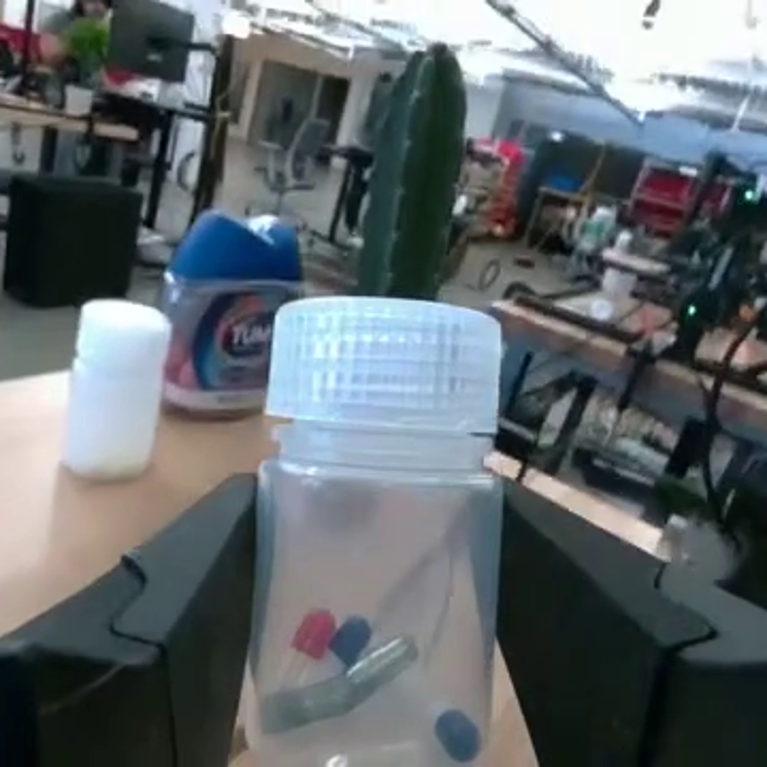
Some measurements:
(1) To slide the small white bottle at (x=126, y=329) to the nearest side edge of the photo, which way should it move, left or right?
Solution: left
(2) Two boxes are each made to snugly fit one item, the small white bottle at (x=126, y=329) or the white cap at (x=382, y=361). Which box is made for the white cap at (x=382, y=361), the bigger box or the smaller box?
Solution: the smaller box
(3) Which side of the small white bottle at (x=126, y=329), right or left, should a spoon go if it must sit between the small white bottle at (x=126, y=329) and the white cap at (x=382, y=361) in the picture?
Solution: right
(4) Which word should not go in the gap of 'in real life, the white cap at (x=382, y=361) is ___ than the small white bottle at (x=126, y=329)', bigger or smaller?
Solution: bigger
